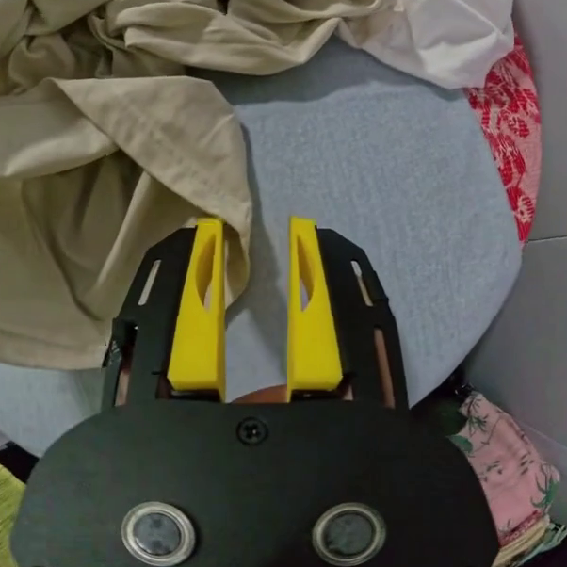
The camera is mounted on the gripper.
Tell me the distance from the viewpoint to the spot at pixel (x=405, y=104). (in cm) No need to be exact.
22 cm
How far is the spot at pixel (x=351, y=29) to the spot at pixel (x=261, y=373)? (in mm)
368 mm
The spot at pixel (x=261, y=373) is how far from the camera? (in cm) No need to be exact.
24 cm
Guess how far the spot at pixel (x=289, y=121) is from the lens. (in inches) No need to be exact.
9 in
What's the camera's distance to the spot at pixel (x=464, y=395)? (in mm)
869 mm
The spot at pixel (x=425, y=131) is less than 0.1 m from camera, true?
No
